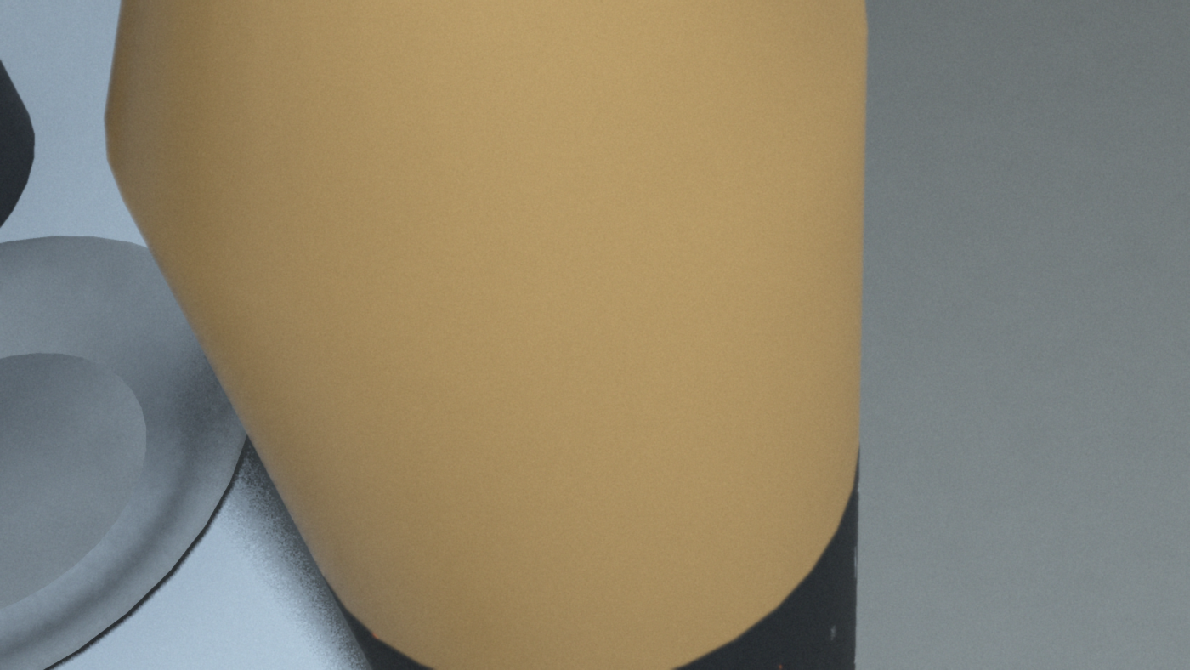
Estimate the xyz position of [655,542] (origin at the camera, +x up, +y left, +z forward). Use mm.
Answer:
(-25, -7, 168)

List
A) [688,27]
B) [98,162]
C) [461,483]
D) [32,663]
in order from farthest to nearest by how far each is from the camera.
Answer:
[98,162], [32,663], [461,483], [688,27]

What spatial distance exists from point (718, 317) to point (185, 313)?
6.2 centimetres

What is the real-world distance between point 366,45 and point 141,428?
336 mm

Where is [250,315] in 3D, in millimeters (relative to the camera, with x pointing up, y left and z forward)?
(2, 35, 142)

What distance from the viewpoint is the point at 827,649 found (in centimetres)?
22.3

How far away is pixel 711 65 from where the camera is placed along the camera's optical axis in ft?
0.434

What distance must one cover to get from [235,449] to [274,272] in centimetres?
27.8

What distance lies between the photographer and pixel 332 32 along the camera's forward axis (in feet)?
0.408

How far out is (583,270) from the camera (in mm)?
132

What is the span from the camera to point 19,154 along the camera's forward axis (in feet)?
1.708

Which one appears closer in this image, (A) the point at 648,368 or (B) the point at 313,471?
(A) the point at 648,368

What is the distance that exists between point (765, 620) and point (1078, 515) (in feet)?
3.433

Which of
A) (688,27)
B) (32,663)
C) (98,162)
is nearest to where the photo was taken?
(688,27)

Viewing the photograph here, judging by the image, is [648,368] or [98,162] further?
[98,162]

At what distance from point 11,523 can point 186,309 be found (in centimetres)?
29.3

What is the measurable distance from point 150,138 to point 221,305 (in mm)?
18

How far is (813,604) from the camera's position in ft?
0.674

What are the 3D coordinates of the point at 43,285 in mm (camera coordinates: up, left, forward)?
(17, 184, 467)

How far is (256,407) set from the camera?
0.162 m

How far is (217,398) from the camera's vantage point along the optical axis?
0.421 m

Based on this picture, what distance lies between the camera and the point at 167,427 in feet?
1.401
